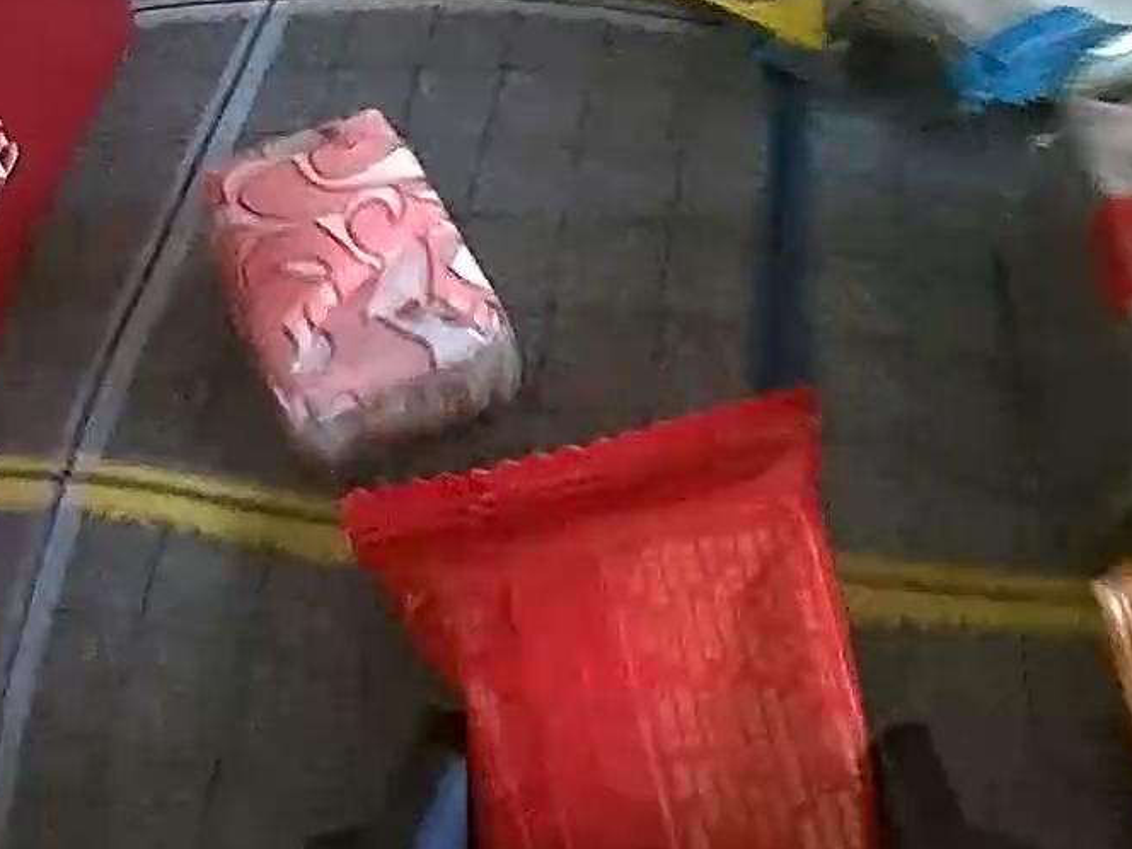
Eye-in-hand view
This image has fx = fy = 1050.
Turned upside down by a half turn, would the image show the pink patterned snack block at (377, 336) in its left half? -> no
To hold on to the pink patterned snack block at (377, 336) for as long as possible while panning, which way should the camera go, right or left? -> left
